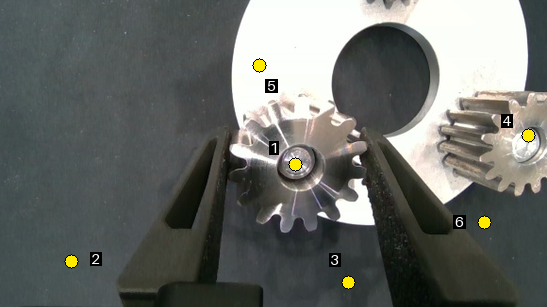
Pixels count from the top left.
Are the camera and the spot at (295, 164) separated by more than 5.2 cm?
yes

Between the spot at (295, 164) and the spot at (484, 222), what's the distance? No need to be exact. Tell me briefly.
I get 12 cm.

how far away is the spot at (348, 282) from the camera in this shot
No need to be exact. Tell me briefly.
Roughly 16 cm.

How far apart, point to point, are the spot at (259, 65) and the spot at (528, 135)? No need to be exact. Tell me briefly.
Close to 11 cm.

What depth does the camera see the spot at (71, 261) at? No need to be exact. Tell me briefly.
About 14 cm from the camera.

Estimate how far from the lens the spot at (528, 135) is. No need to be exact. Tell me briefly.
12 cm from the camera.

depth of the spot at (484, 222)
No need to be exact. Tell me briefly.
16 cm, roughly.

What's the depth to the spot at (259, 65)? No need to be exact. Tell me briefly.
Approximately 12 cm.

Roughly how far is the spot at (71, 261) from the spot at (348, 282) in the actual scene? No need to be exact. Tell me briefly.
It's about 13 cm.

